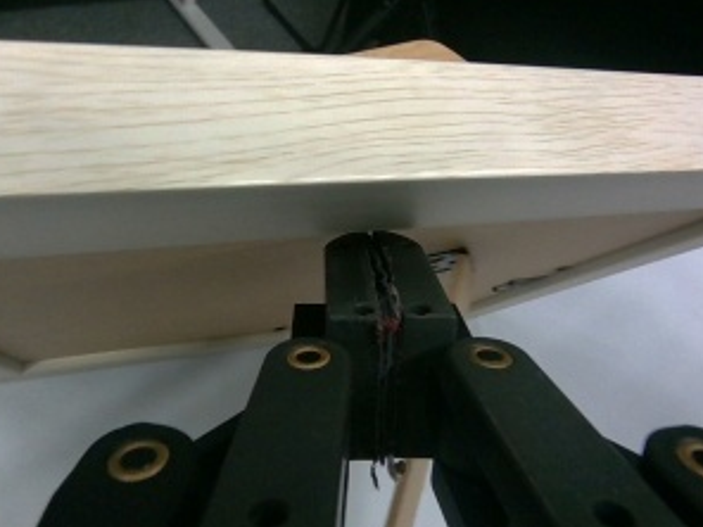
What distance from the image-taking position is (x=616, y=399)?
0.291 metres

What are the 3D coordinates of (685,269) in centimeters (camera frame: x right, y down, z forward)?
(23.9, 0.4, 38.2)

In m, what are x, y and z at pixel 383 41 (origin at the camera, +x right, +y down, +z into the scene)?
(0.087, -0.617, 1.432)

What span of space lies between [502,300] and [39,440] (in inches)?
8.91

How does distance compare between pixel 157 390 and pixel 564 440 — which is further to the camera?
pixel 157 390

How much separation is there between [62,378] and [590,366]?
275mm

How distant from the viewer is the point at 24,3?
1.425 metres

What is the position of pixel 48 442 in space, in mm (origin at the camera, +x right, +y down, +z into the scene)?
(-123, 73, 201)

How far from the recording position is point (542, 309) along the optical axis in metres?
0.320

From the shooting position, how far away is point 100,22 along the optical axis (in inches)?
57.74

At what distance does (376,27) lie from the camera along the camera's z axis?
4.599 ft

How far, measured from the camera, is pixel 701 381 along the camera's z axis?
0.317 metres

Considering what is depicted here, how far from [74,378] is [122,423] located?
1.21 inches

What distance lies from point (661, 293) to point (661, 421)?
103mm

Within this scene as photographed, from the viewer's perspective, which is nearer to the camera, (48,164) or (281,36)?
(48,164)

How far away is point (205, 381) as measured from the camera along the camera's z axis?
9.28 inches

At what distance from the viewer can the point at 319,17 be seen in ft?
5.807

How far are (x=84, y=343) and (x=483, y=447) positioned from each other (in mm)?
186

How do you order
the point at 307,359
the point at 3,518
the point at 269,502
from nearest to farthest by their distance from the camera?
the point at 269,502 → the point at 307,359 → the point at 3,518

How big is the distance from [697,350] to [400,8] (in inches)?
49.68

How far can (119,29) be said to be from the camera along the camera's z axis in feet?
4.820

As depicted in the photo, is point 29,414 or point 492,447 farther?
point 29,414

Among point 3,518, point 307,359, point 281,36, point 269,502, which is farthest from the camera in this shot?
point 281,36
